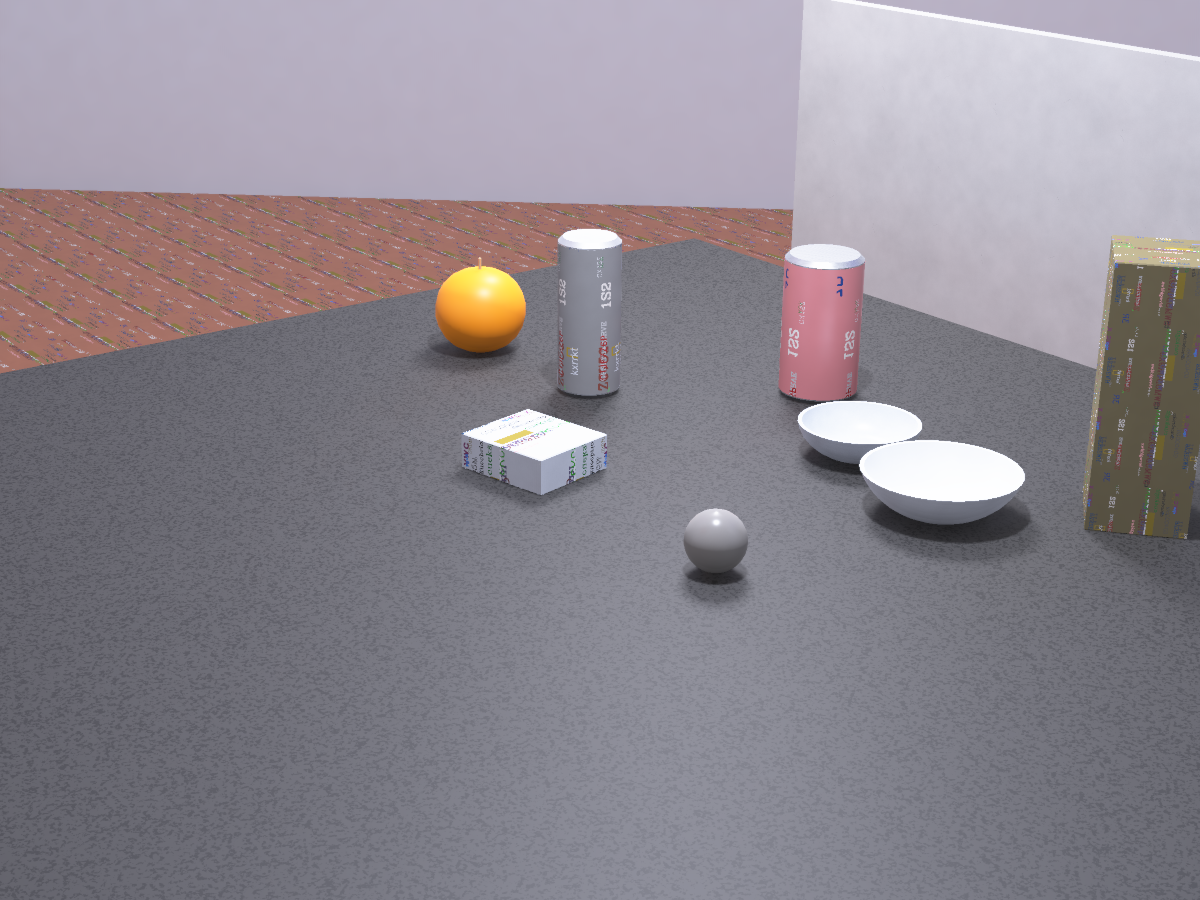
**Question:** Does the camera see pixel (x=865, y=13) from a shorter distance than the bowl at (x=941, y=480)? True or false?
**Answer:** false

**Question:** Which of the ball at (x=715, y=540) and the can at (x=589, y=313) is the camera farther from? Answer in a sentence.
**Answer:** The can is the more distant one.

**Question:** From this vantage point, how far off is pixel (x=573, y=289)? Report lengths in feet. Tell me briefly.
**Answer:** 5.0 feet.

